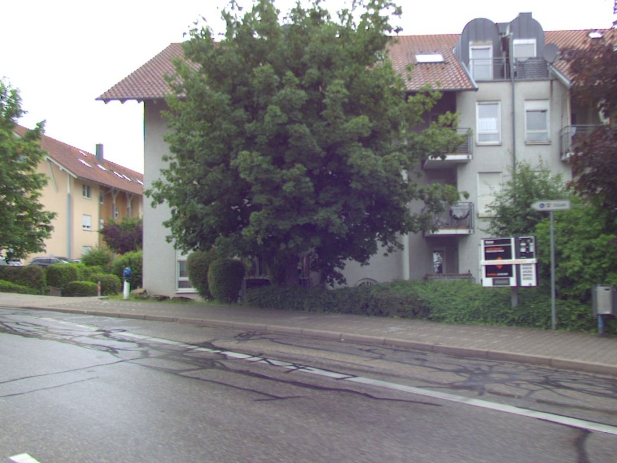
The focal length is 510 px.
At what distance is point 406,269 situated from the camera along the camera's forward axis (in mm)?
19807

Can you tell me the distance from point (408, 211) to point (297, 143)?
153 inches

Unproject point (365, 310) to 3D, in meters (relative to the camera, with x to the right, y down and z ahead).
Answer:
(1.47, 1.95, 12.84)

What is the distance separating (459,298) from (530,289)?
1764 mm

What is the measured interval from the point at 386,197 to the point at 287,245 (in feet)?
9.51

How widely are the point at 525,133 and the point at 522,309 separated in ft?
36.5

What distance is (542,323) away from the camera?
10.3 metres

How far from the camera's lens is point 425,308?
39.0ft

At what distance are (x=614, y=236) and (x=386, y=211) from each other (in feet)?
18.7

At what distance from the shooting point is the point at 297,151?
39.3ft

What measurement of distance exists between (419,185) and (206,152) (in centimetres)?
598

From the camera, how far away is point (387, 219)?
45.2 ft

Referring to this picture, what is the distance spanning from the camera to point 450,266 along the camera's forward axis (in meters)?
20.8

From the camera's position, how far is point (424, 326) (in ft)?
36.4

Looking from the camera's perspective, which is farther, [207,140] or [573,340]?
[207,140]

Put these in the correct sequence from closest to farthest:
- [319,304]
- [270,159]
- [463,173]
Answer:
[270,159] < [319,304] < [463,173]

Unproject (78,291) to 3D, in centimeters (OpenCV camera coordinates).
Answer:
(-1353, 346, 3110)

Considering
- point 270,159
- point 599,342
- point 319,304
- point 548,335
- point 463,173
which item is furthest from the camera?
point 463,173

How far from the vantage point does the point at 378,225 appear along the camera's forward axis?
1663cm

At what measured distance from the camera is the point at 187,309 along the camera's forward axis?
1501 centimetres

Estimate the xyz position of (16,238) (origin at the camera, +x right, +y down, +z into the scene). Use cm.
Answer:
(-1480, 35, 2703)

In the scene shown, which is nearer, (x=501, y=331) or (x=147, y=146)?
(x=501, y=331)

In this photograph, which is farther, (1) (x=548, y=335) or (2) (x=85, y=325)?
(2) (x=85, y=325)
